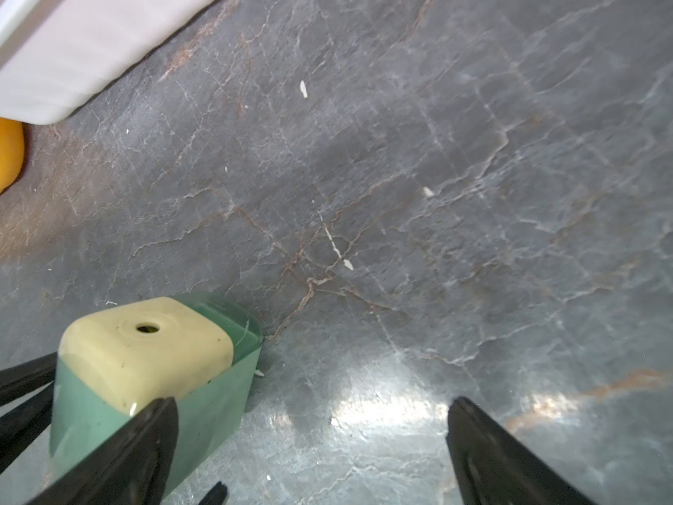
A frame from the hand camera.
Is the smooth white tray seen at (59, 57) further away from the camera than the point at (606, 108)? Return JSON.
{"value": true}
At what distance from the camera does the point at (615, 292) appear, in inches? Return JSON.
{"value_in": 4.4}
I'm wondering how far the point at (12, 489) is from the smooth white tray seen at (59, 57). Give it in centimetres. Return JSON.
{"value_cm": 40.4}
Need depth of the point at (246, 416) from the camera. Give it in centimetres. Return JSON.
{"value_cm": 16.8}
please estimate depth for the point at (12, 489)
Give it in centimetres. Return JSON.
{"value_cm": 26.7}
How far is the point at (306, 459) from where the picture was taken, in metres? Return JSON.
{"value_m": 0.155}
